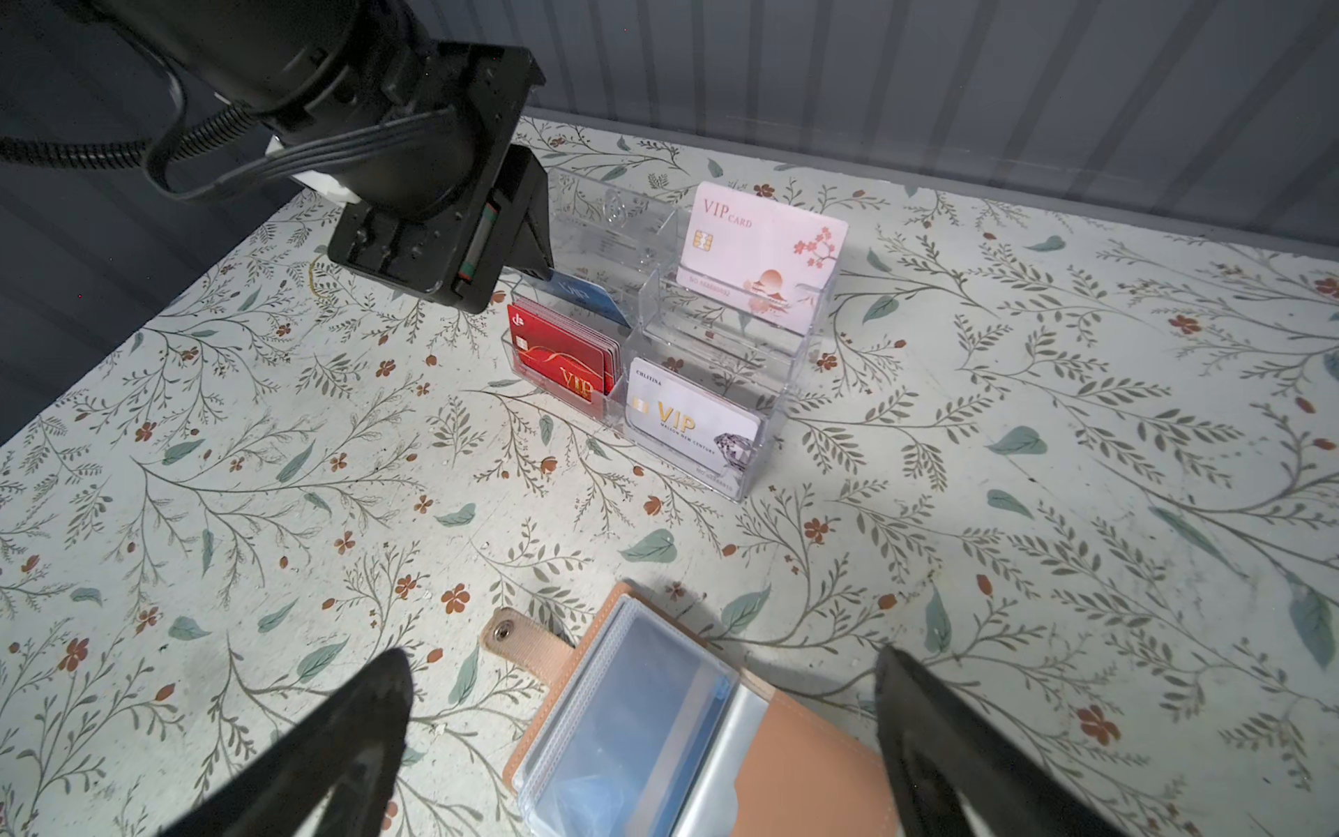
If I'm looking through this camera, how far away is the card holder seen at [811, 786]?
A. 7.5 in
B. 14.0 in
A
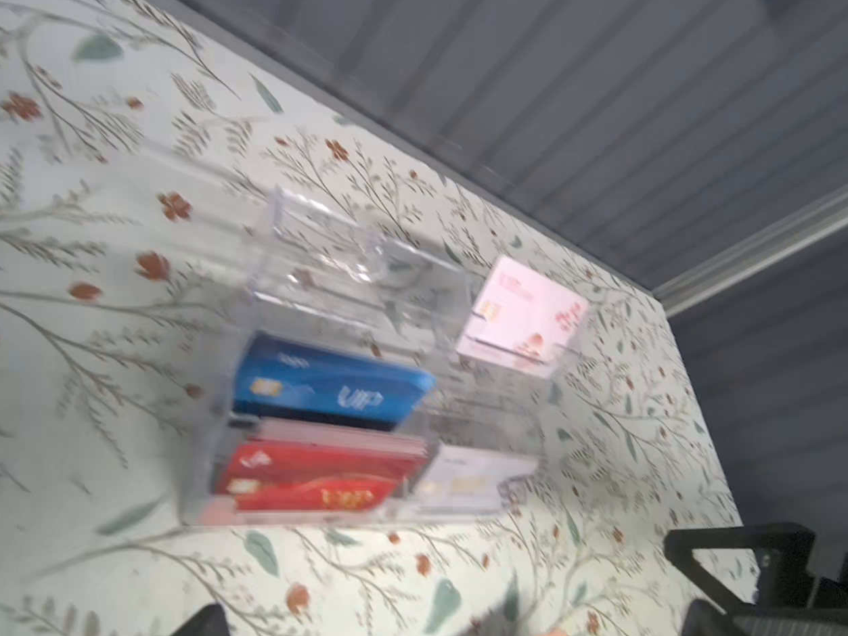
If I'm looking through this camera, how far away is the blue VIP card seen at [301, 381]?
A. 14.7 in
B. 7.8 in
B
